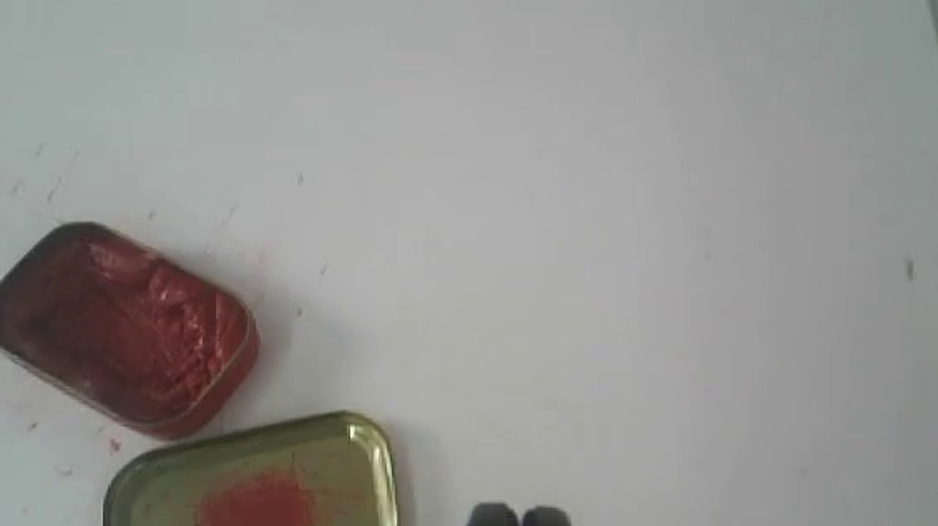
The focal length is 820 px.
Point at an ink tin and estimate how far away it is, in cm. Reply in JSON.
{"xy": [127, 327], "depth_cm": 42.9}
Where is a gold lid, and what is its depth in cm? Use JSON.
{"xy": [249, 518], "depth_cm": 39.2}
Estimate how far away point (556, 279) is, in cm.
45.6
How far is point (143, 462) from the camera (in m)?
0.401
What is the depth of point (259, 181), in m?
0.478
